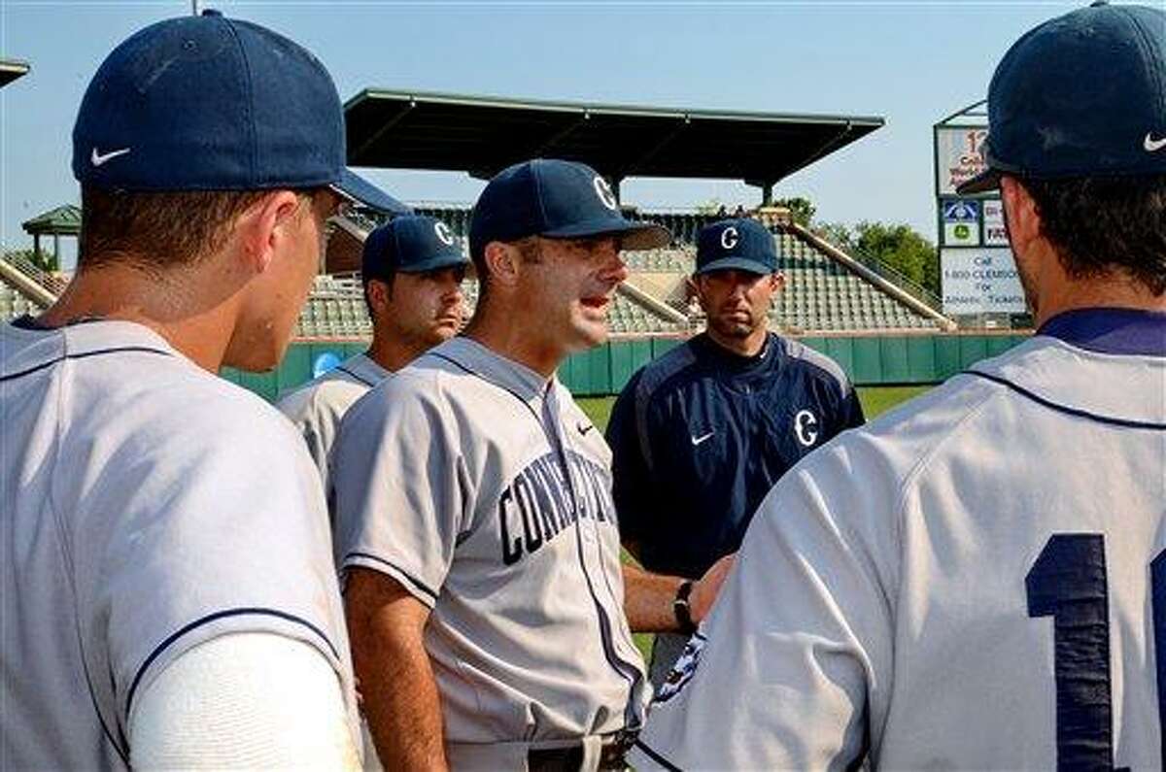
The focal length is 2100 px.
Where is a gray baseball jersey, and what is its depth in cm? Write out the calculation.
Position in the image: (495, 545)
Opposite edges: (418, 359), (575, 733)
Size in the image = √((575 − 418)² + (733 − 359)²) = 406 px
True size ≈ 60.0 cm
Depth = focal length × true size / size in the image = 2100 × 60.0 / 406 = 310.3 cm
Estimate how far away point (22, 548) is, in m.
2.82
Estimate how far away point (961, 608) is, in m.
2.86
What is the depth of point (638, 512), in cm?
340.1
